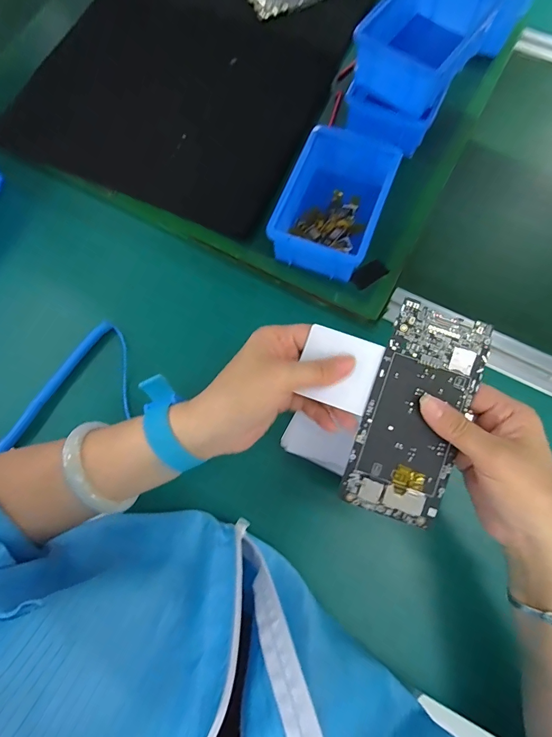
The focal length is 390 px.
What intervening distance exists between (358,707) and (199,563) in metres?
0.142

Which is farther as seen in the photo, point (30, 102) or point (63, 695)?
point (30, 102)

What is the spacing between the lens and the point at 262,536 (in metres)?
0.452

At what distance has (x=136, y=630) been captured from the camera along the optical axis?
0.762 ft

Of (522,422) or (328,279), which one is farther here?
(328,279)

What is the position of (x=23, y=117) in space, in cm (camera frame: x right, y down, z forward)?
(-30.9, -30.6, 47.6)

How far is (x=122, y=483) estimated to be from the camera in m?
0.284

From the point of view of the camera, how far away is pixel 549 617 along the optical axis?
0.816 feet

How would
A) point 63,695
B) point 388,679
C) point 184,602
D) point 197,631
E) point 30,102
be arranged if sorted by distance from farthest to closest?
point 30,102
point 388,679
point 184,602
point 197,631
point 63,695

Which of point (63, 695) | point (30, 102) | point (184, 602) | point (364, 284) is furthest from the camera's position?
point (30, 102)

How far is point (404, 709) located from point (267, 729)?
0.155 meters

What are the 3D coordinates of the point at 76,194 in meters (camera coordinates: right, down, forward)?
(-0.269, -0.234, 0.525)

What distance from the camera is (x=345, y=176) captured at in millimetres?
439

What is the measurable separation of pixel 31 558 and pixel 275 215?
35.1 cm

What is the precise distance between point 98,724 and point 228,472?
27.4 cm

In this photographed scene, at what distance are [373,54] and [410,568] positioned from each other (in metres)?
0.523

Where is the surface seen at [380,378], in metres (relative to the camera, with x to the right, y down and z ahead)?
(0.077, 0.008, 0.289)

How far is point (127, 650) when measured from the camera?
0.220 m

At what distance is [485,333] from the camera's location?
288 mm

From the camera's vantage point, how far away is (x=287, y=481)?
18.06 inches

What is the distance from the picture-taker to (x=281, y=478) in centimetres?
45.8

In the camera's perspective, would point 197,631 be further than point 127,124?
No

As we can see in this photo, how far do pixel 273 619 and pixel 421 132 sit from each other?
0.489m
